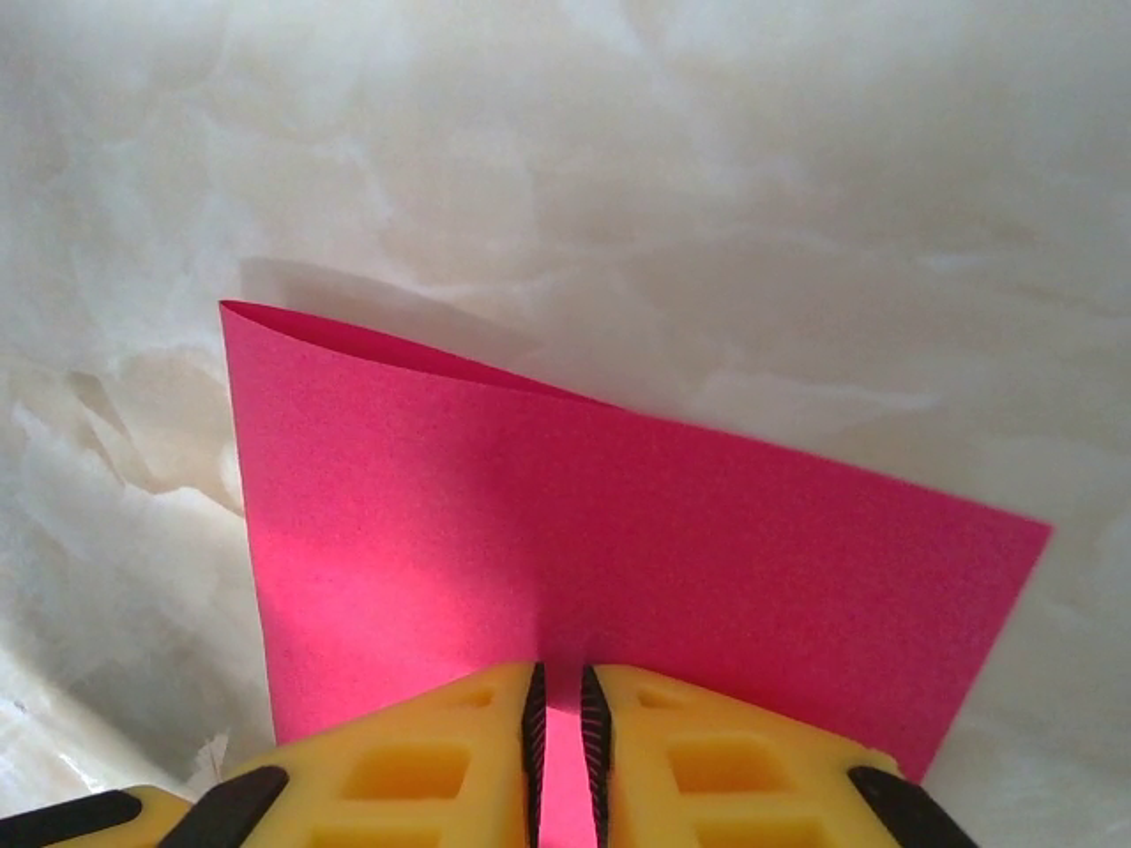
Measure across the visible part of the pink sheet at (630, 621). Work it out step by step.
Real size ≈ 9.7 cm
Edge pixels: (248, 513), (953, 713)
Size in the image = √((953 - 248)² + (713 - 513)²) = 733 px
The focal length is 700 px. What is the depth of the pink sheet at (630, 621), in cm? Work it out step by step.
Distance = focal length × real size / size in the image = 700 × 9.7 / 733 = 9.3 cm
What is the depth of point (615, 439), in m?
0.074
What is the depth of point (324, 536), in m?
0.097
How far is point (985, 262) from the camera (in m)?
0.057
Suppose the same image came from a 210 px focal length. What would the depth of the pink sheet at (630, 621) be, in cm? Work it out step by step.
Distance = focal length × real size / size in the image = 210 × 9.7 / 733 = 2.8 cm
